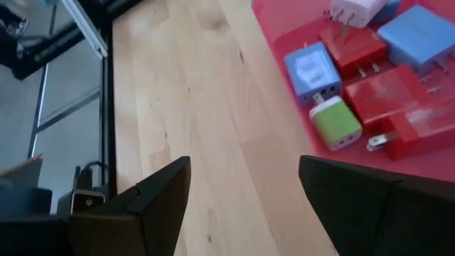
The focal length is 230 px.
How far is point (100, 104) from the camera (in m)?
0.417
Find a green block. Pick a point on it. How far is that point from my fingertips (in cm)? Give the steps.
Where the fingertips would meet: pixel (249, 166), depth ~ 10.9 cm
Green block: pixel (335, 123), depth ~ 20.8 cm
Ahead = object depth - fingertip depth = 20.8 - 10.9 = 9.9 cm
Right of the fingertips ~ 8.8 cm
Down from the fingertips ~ -2.2 cm
Total distance = sqrt(ahead**2 + right**2 + down**2) = sqrt(9.9**2 + 8.8**2 + (-2.2)**2) = 13.4 cm
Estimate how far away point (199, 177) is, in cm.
27.7
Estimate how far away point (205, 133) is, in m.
0.299
